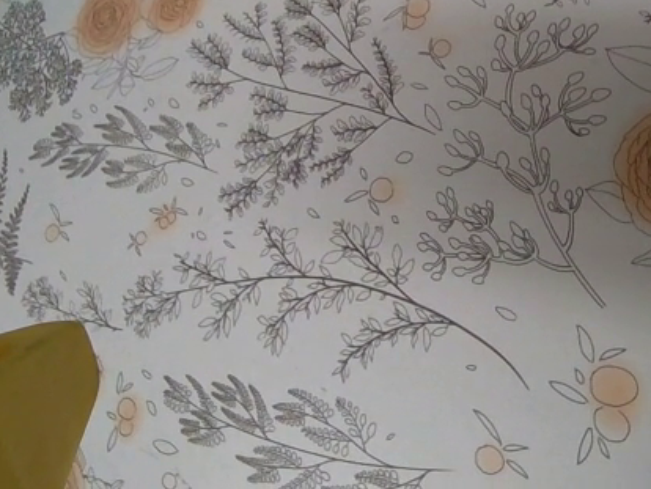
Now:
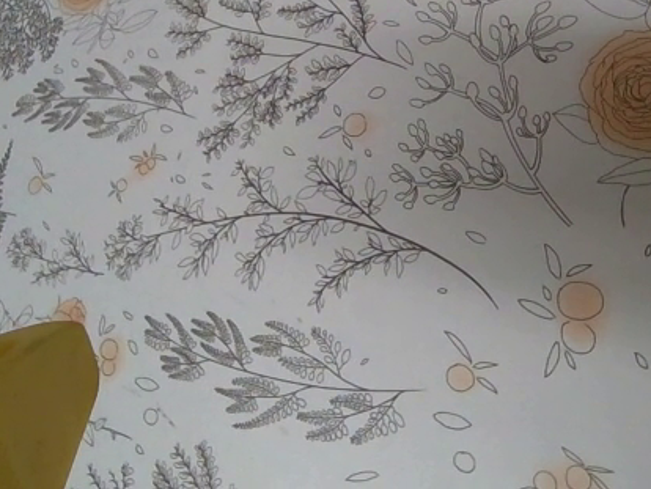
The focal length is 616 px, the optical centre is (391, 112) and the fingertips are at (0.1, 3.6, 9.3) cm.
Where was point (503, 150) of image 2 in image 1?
[535, 224]
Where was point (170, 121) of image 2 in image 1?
[191, 175]
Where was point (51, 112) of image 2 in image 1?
[68, 158]
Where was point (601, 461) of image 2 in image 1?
out of view
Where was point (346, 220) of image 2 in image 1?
[372, 289]
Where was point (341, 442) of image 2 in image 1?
out of view
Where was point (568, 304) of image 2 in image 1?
[601, 389]
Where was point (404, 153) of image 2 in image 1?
[433, 222]
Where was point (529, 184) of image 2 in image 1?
[560, 261]
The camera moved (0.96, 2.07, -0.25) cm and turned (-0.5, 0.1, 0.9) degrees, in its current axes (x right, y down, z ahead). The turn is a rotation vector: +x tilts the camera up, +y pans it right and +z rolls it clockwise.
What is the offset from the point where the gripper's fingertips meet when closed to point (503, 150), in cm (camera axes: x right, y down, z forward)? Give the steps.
Same point in image 1: (535, 224)
Lens distortion: small
With the camera's turn undone = (535, 224) rotated by (0.5, -0.1, -0.9) degrees = (535, 216)
Parallax in y = 216 - 150 = 66 px
Pixels from centre = 216 - 112 = 104 px
Depth = (focal length * move down - pixels from centre * move ahead) / parallax = (616 * 2.07 - 104 * (-0.25)) / 66 = (1275.12 - (-26)) / 66 = 1301.12 / 66 = 19.7 cm
Right of the camera = (x - centre x) * depth / focal length = (503 - 391) * 19.7 / 616 = 3.6 cm
Down from the camera = (y - centre y) * depth / focal length = (150 - 112) * 19.7 / 616 = 1.2 cm
Offset = (right, down, depth) - fingertips = (3.6, 1.2, 19.7) - (0.1, 3.6, 9.3) = (3.5, -2.4, 10.4) cm
Between the fingers? no
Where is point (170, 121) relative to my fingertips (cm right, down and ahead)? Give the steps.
Same point in image 1: (191, 175)
Lens distortion: small
With the camera's turn undone = (191, 175) rotated by (0.5, -0.1, -0.9) degrees = (191, 173)
Parallax in y = 173 - 121 = 52 px
Pixels from centre = 173 - 112 = 61 px
Depth = (focal length * move down - pixels from centre * move ahead) / parallax = (616 * 2.07 - 61 * (-0.25)) / 52 = (1275.12 - (-15.25)) / 52 = 1290.37 / 52 = 24.8 cm
Right of the camera = (x - centre x) * depth / focal length = (170 - 391) * 24.8 / 616 = -8.9 cm
Down from the camera = (y - centre y) * depth / focal length = (121 - 112) * 24.8 / 616 = 0.4 cm
Offset = (right, down, depth) - fingertips = (-8.9, 0.4, 24.8) - (0.1, 3.6, 9.3) = (-9.0, -3.2, 15.5) cm
Between the fingers? no
